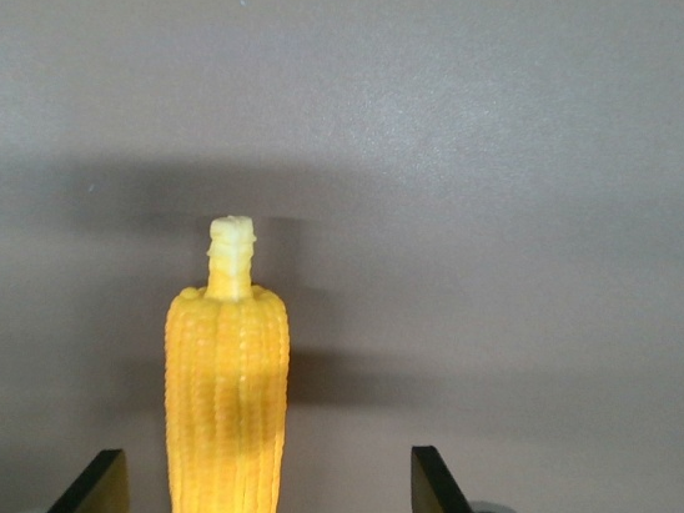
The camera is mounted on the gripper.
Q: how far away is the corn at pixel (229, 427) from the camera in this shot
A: around 186mm
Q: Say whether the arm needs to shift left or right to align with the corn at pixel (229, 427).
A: left
